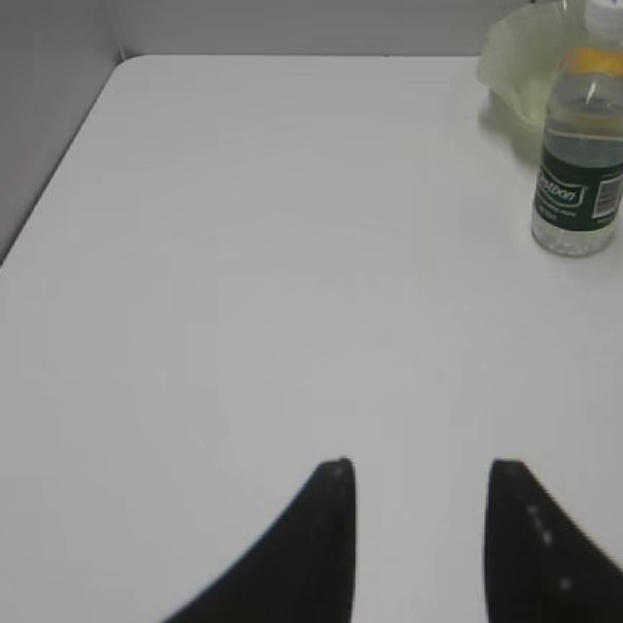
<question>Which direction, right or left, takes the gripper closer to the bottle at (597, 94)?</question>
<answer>right</answer>
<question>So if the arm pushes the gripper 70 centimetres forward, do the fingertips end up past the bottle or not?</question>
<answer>yes</answer>
